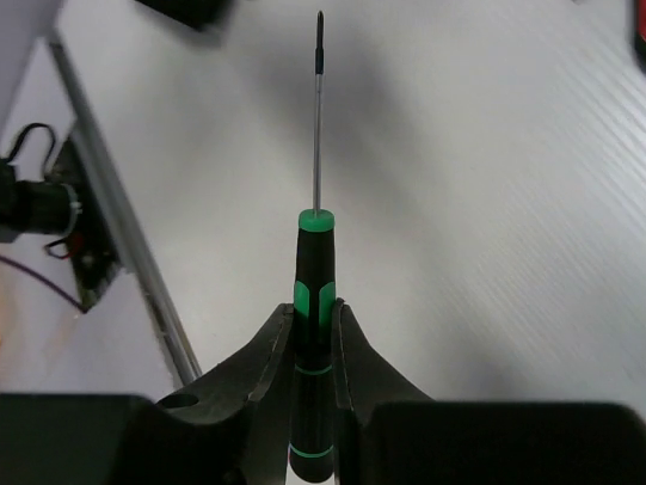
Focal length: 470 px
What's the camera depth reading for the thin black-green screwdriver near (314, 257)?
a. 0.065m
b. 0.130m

b

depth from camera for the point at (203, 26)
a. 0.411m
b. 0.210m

a

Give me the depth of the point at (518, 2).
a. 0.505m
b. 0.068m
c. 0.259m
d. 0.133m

c

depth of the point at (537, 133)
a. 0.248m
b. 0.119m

a

